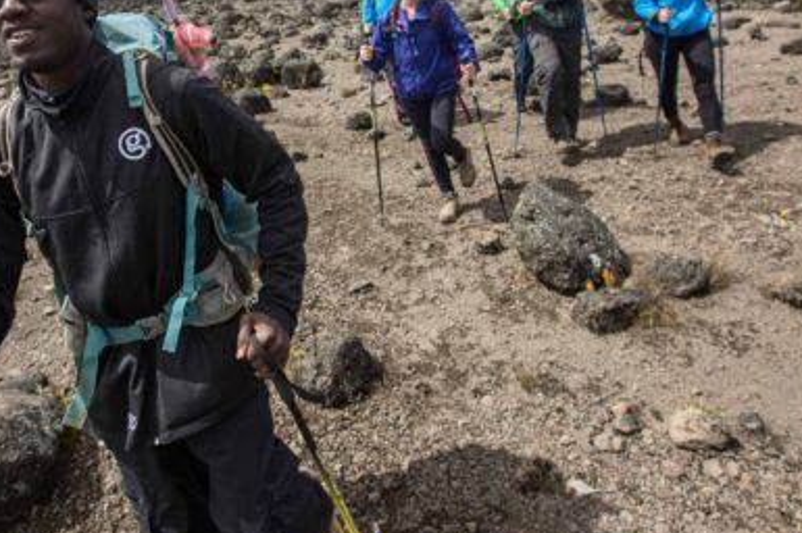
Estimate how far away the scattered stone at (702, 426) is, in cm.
348.2
